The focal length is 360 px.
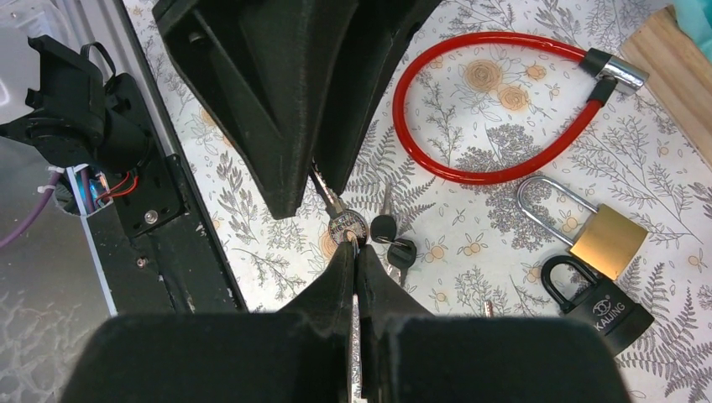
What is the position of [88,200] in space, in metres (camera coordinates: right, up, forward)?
(-0.314, 0.006, 0.417)

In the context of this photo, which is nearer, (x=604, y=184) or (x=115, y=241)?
(x=604, y=184)

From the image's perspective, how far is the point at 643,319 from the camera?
0.300m

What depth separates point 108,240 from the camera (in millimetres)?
399

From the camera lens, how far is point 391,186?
1.240 feet

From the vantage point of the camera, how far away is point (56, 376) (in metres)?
0.375

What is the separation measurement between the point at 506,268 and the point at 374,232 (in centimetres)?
13.1

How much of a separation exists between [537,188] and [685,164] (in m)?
0.141

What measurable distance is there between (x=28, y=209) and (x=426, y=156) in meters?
0.462

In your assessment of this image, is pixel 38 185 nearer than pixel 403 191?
No

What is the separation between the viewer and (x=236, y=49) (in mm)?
120

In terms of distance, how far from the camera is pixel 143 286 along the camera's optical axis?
38.2cm

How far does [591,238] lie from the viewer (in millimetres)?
329

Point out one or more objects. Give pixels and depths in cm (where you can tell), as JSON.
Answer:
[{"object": "black padlock", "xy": [600, 306], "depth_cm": 30.7}, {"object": "brass padlock", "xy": [604, 240], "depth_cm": 32.7}, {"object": "silver key", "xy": [346, 227], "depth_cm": 14.8}, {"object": "red cable lock", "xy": [495, 109]}]

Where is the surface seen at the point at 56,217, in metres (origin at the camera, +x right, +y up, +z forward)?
(-0.350, -0.013, 0.415)

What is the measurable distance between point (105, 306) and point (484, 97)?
0.462 m

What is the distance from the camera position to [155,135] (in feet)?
1.367
